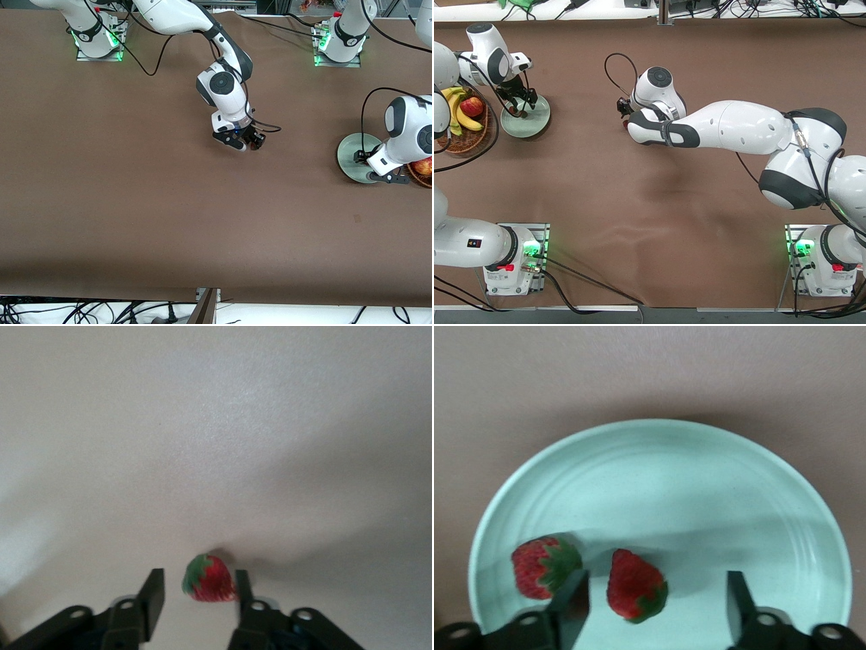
Shift the hand to face the plate located at <762, 499>: how much over and up or down in cm? Answer in a sentence. You'd go 5.5 cm to the right and 4.0 cm up.
How much reach is still needed along the approach axis to get level with the plate located at <762, 499> in cm? Answer in a sentence. The plate located at <762, 499> is 1.7 cm ahead.
